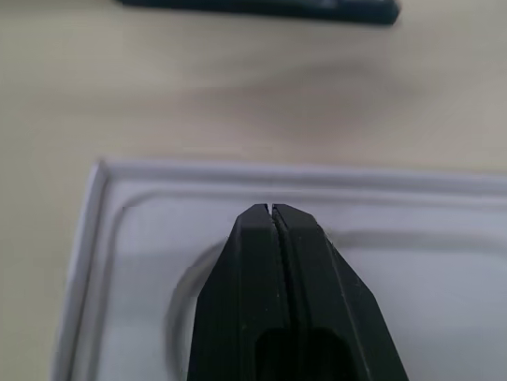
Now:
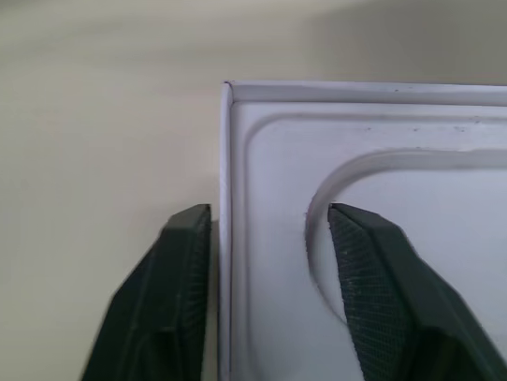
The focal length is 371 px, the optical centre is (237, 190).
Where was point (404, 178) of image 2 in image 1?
hidden
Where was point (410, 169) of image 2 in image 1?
hidden
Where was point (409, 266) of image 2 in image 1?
on the gripper
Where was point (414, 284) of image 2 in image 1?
on the gripper
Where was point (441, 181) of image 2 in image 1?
hidden
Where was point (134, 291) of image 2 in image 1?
on the gripper
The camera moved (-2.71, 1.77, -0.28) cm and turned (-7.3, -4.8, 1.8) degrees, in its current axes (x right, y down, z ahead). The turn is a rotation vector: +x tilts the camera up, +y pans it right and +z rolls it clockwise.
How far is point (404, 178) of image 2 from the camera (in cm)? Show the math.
Match in image 1: hidden, so can't triangulate
Estimated depth ≈ 11.1 cm
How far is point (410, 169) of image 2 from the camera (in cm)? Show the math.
Match in image 1: hidden, so can't triangulate
Estimated depth ≈ 11.1 cm
